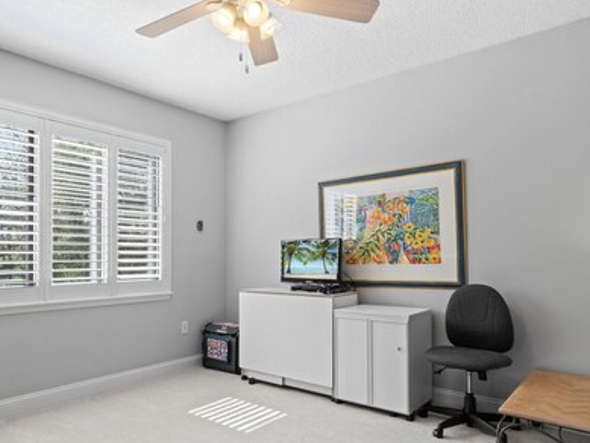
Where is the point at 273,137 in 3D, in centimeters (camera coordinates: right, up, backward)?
(-24, 85, -467)

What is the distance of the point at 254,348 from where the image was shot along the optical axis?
4008 mm

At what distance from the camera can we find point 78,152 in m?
3.57

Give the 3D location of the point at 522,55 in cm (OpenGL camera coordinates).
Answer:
(155, 113, -336)

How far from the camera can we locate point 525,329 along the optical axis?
3202 millimetres

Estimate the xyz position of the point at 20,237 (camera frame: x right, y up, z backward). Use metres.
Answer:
(-2.05, -0.12, -3.12)

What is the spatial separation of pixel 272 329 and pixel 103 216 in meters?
1.78

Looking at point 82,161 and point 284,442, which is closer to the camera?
point 284,442

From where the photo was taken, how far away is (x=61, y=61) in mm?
3390

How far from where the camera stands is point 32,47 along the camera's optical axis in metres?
3.16

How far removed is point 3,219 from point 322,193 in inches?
104

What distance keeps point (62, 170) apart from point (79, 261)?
746 mm

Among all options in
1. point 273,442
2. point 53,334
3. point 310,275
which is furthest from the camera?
point 310,275

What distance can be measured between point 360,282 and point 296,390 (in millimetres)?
1091

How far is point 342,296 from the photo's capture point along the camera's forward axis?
3676 mm

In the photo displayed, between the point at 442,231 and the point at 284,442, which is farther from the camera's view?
the point at 442,231

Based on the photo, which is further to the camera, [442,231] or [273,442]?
[442,231]

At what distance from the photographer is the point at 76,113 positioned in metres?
3.60

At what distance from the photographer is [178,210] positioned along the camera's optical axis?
14.6 ft

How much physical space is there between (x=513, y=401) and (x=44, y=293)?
10.6 ft

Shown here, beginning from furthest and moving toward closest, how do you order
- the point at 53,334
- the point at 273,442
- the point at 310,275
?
the point at 310,275 → the point at 53,334 → the point at 273,442

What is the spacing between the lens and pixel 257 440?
8.79 ft

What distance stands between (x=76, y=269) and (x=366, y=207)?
2.51 m
